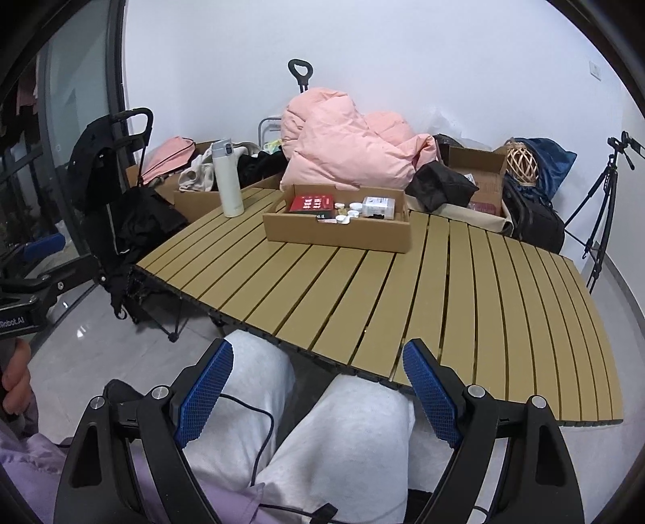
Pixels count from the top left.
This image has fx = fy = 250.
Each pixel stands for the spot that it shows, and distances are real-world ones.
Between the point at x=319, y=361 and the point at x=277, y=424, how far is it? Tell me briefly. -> Around 4.6 in.
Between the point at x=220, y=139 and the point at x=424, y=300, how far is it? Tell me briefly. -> Around 62.1 in.
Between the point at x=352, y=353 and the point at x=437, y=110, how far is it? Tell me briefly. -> Around 43.1 in.
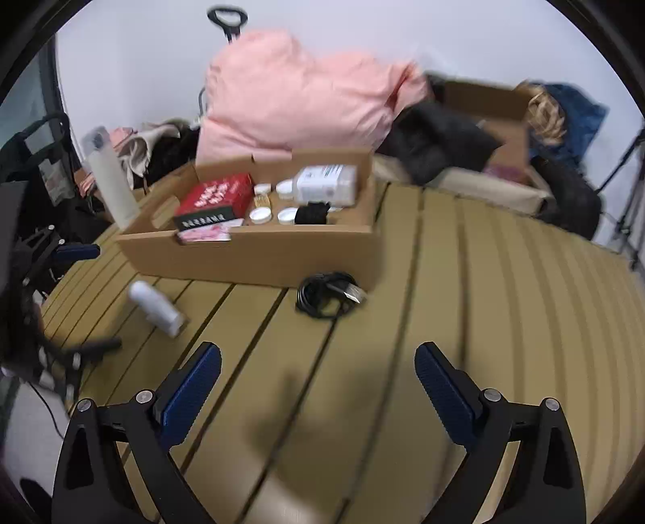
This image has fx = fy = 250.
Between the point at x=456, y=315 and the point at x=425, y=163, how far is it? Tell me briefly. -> Around 11.0 in.
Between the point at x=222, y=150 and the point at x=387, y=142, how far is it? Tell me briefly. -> Around 12.3 in.
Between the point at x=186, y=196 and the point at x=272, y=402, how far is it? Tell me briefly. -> Around 14.3 in.
